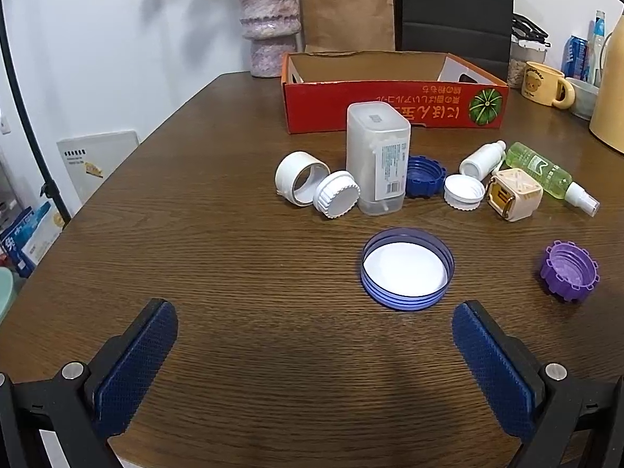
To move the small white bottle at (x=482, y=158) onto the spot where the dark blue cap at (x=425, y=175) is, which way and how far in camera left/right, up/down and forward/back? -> 6.6 cm left / 2.0 cm down / 0.0 cm forward
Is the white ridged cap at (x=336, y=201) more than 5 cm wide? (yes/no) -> No
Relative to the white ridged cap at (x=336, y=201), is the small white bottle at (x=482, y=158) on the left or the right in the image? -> Right
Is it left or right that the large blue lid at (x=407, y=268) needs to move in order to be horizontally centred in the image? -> Left
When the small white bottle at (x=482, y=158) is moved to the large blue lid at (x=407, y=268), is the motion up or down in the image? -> Down
